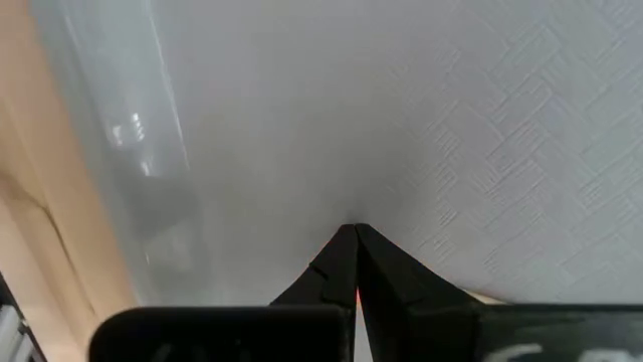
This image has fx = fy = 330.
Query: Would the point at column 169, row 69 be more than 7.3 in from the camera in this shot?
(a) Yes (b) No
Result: b
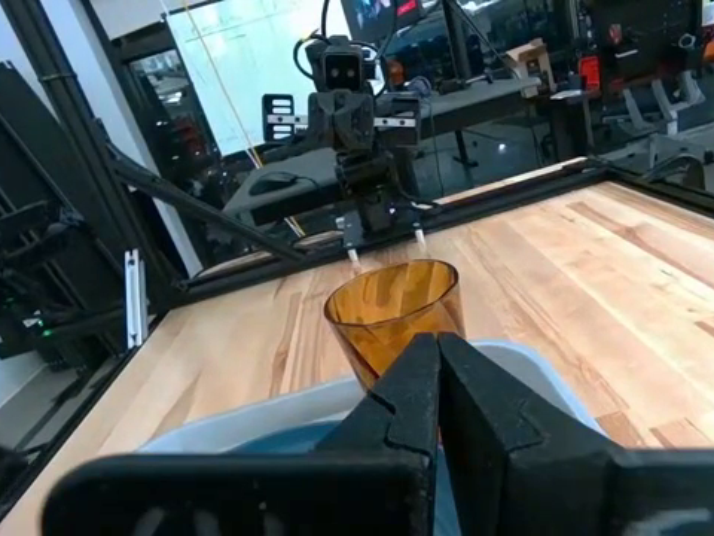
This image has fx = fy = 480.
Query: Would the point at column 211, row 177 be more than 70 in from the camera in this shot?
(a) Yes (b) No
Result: a
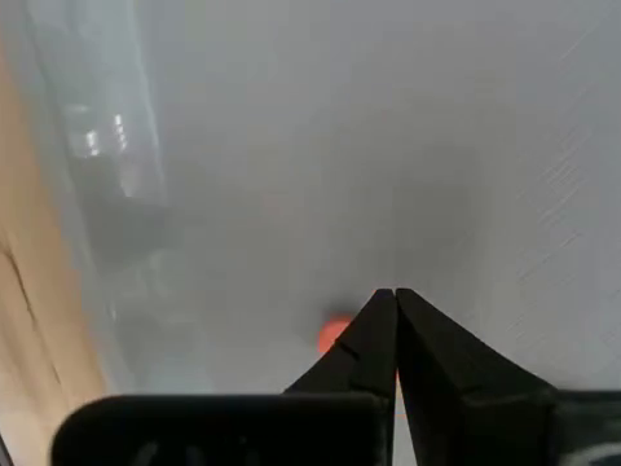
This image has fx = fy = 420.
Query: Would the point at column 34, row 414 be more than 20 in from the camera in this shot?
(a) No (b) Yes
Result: a
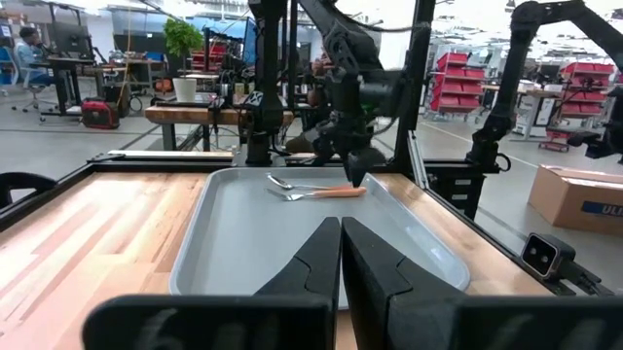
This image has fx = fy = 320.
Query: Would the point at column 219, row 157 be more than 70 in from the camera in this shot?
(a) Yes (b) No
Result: b
